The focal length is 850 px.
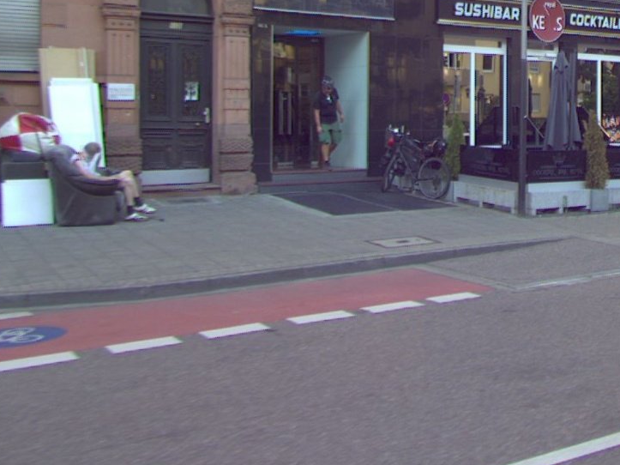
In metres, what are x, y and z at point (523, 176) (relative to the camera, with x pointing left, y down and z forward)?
(-3.59, -0.87, 14.04)

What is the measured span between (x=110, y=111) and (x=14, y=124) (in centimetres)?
182

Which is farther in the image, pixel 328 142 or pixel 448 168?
pixel 328 142

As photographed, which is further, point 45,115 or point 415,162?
point 415,162

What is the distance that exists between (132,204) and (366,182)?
487 centimetres

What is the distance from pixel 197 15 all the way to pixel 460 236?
6.74 meters

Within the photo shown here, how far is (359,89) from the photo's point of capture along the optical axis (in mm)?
16438

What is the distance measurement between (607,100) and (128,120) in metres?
13.9

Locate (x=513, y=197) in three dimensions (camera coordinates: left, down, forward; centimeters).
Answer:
(-316, -48, 1307)

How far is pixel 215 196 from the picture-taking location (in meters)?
14.6

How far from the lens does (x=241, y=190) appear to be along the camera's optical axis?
1510 cm

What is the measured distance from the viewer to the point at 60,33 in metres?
14.0

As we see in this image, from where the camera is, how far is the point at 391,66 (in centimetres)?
1633

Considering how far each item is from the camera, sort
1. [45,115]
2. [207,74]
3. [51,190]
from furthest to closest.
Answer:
[207,74]
[45,115]
[51,190]

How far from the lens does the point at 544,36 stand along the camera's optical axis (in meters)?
17.9

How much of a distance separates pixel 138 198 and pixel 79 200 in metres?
0.84

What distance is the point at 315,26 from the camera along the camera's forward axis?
626 inches

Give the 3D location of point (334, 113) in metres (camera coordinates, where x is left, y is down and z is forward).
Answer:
(-0.48, -2.15, 16.21)

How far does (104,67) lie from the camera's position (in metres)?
14.3

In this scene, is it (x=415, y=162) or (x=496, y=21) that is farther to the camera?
(x=496, y=21)

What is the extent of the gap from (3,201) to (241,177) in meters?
4.08

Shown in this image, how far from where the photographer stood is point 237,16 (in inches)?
584

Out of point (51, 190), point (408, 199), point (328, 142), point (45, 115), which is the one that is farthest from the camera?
point (328, 142)
